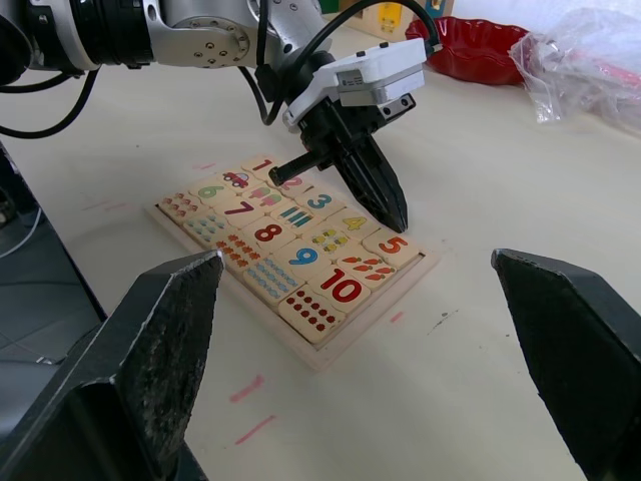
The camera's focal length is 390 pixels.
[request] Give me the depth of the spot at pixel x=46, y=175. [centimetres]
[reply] 34.4
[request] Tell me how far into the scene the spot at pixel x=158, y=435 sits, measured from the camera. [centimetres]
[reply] 6.4
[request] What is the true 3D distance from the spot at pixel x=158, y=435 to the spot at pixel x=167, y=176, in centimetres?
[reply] 32.0
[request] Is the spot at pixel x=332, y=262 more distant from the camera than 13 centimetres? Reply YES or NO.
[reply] YES.
